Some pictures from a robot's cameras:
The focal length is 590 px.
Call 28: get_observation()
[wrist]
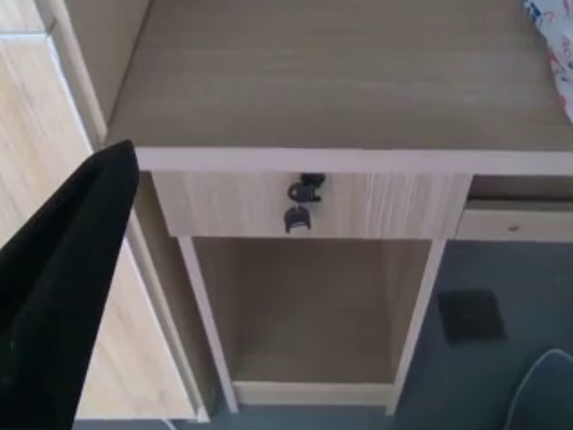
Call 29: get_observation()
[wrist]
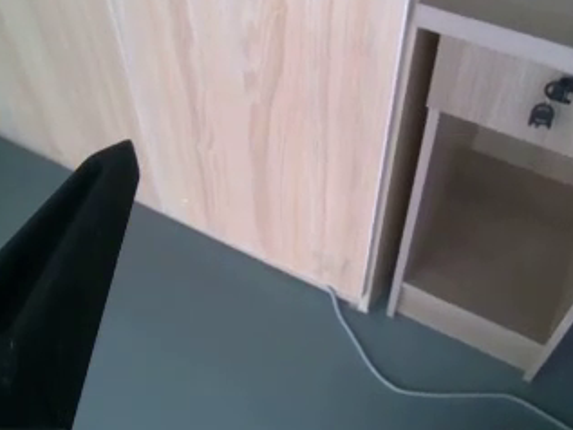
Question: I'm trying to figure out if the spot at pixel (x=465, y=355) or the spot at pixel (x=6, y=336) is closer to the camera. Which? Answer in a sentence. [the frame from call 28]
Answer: Looking at the spot at pixel (x=465, y=355) and the spot at pixel (x=6, y=336), what sits nearer the lens is the spot at pixel (x=6, y=336).

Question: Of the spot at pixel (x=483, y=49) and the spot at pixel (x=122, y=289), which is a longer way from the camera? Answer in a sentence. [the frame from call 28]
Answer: As for the spot at pixel (x=483, y=49) and the spot at pixel (x=122, y=289), the farther away is the spot at pixel (x=122, y=289).

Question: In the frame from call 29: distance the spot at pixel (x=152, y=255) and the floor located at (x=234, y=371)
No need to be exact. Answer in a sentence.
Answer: In the real scene, the spot at pixel (x=152, y=255) and the floor located at (x=234, y=371) are separated by 306 mm, point to point.

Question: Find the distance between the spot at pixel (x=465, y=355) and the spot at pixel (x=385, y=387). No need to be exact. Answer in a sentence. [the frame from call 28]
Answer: The straight-line distance between the spot at pixel (x=465, y=355) and the spot at pixel (x=385, y=387) is 212 mm.

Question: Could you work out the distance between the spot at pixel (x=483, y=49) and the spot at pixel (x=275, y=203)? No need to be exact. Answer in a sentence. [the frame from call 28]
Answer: The straight-line distance between the spot at pixel (x=483, y=49) and the spot at pixel (x=275, y=203) is 252 mm.

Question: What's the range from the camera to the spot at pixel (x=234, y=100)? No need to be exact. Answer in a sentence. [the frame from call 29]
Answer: In camera coordinates, the spot at pixel (x=234, y=100) has a depth of 847 mm.

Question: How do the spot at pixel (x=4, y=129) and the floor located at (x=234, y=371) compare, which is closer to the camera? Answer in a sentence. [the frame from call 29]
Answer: Of the spot at pixel (x=4, y=129) and the floor located at (x=234, y=371), the camera is closer to the floor located at (x=234, y=371).

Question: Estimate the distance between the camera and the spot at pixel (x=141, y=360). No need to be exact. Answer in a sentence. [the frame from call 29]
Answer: The estimated depth of the spot at pixel (x=141, y=360) from the camera is 1102 mm.

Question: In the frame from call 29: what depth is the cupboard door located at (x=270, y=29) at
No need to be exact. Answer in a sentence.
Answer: The cupboard door located at (x=270, y=29) lies at roughly 719 mm from the camera.

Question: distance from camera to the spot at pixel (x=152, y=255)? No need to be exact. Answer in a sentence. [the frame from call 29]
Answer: Relative to the camera, the spot at pixel (x=152, y=255) sits at a depth of 1232 mm.

